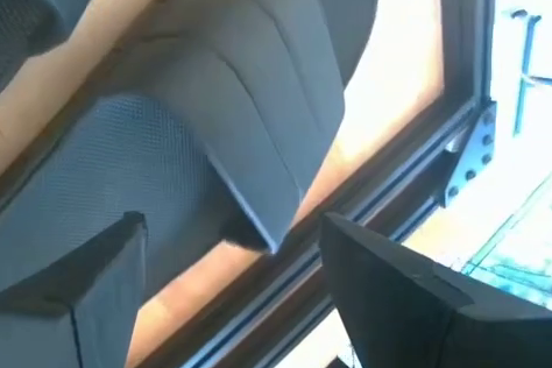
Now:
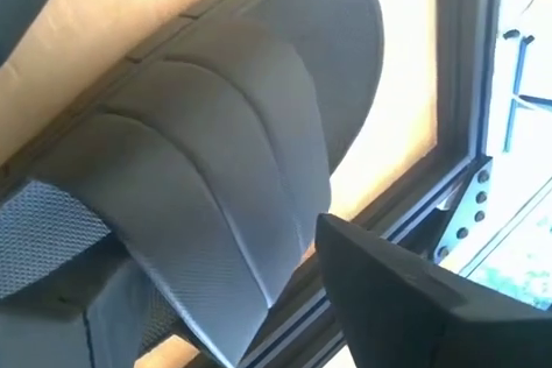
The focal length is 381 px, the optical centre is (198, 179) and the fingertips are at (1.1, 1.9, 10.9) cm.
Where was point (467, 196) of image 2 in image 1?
[473, 138]
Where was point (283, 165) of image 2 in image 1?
[303, 78]
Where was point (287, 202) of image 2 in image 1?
[309, 110]
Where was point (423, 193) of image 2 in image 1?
[432, 134]
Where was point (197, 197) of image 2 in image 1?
[242, 101]
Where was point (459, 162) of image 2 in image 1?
[465, 103]
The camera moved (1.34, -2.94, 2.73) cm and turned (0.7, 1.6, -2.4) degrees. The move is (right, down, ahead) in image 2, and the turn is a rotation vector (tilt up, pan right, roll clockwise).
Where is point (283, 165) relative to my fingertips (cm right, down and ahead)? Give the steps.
Match in image 1: (303, 78)
Lens distortion: small
With the camera's turn undone = (303, 78) rotated by (-0.7, -1.6, 2.4) degrees = (295, 88)
Shift in y = 88 - 165 = -77 px
Pixels from centre = 88 - 179 = -91 px
Depth = (focal length * move down - pixels from centre * move ahead) / shift = (381 * (-2.94) - (-91) * 2.73) / (-77) = (-1120.14 - (-248.43)) / (-77) = -871.71 / (-77) = 11.3 cm
Right of the camera = (x - centre x) * depth / focal length = (283 - 198) * 11.3 / 381 = 2.5 cm
Down from the camera = (y - centre y) * depth / focal length = (165 - 179) * 11.3 / 381 = -0.4 cm
From the fingertips = (right, down, depth) - fingertips = (2.5, -0.4, 11.3) - (1.1, 1.9, 10.9) = (1.4, -2.3, 0.4) cm
Between the fingers? no
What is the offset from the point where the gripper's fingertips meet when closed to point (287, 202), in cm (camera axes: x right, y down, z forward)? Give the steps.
Match in image 1: (309, 110)
Lens distortion: small
With the camera's turn undone = (309, 110) rotated by (-0.7, -1.6, 2.4) degrees = (300, 120)
Shift in y = 120 - 202 = -82 px
Pixels from centre = 120 - 179 = -59 px
Depth = (focal length * move down - pixels from centre * move ahead) / shift = (381 * (-2.94) - (-59) * 2.73) / (-82) = (-1120.14 - (-161.07)) / (-82) = -959.07 / (-82) = 11.7 cm
Right of the camera = (x - centre x) * depth / focal length = (287 - 198) * 11.7 / 381 = 2.7 cm
Down from the camera = (y - centre y) * depth / focal length = (202 - 179) * 11.7 / 381 = 0.7 cm
From the fingertips = (right, down, depth) - fingertips = (2.7, 0.7, 11.7) - (1.1, 1.9, 10.9) = (1.6, -1.2, 0.8) cm
Between the fingers? maybe
